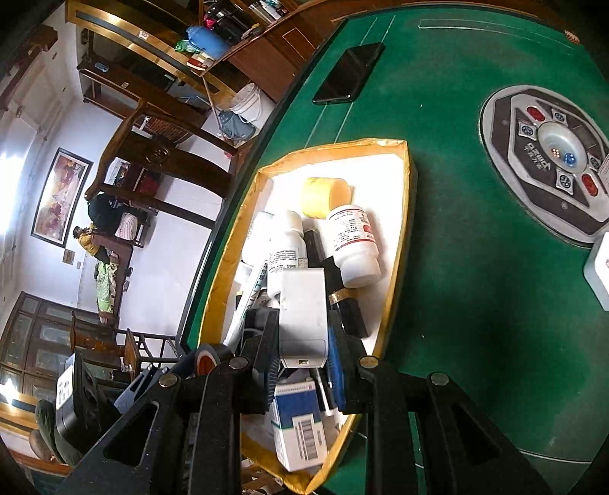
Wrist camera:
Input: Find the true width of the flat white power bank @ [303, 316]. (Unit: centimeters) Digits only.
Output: 2.3
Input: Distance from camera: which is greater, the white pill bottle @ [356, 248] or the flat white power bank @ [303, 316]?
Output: white pill bottle
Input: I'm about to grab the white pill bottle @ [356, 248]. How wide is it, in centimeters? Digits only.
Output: 3.2
